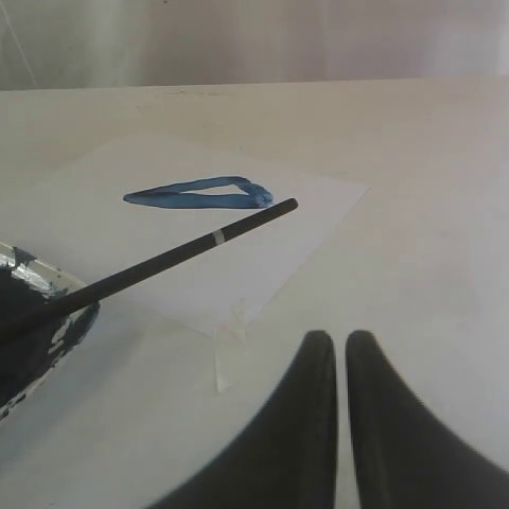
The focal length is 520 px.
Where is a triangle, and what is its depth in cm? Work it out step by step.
Pixel: (198, 194)
Endpoints: (128, 192), (270, 192)
Size in the image = 270 − 128 = 142 px
Real size ≈ 13.4 cm
Distance = focal length × real size / size in the image = 520 × 13.4 / 142 = 49.1 cm
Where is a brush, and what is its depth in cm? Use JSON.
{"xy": [173, 255], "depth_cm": 33.3}
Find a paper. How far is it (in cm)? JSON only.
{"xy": [288, 232], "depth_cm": 43.0}
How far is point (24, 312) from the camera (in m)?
0.352
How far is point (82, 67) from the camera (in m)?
0.820
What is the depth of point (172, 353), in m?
0.330
